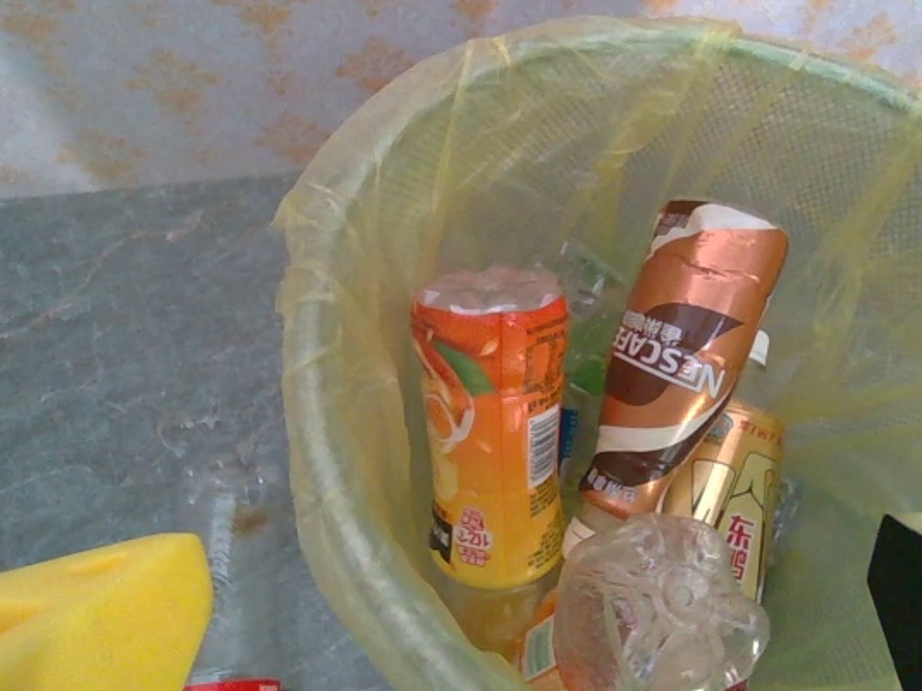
### If this photo were flipped vertically, which side would the copper-brown label at column 688, row 346 be on, right or left?
[1] left
[2] right
2

### The copper-brown label at column 688, row 346 would end up on which side, left or right, if the picture were turned through 180°?
[1] left
[2] right
1

